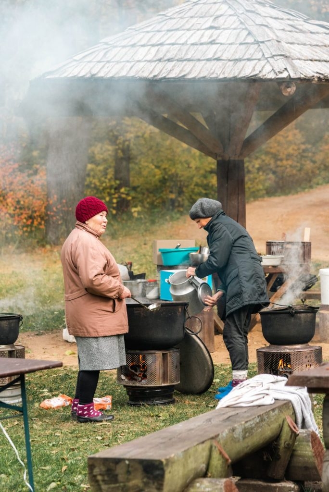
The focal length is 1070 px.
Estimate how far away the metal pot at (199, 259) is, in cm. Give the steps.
Edges: (189, 258), (207, 258)
Real span ≈ 17.1 cm
Span in the image = 207 - 189 = 18 px
Depth = focal length · real span / span in the image = 1070 · 17.1 / 18 = 1016.5 cm
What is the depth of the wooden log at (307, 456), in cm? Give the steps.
Edges: (304, 430), (304, 482)
Real span ≈ 27.1 cm
Span in the image = 482 - 430 = 52 px
Depth = focal length · real span / span in the image = 1070 · 27.1 / 52 = 557.6 cm
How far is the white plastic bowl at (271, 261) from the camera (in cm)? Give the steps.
Edges: (259, 256), (284, 256)
Real span ≈ 28.1 cm
Span in the image = 284 - 259 = 25 px
Depth = focal length · real span / span in the image = 1070 · 28.1 / 25 = 1202.7 cm
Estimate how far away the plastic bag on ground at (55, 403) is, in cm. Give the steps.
Edges: (39, 407), (71, 398)
Real span ≈ 26.9 cm
Span in the image = √((71 - 39)² + (407 - 398)²) = 33 px
Depth = focal length · real span / span in the image = 1070 · 26.9 / 33 = 872.2 cm
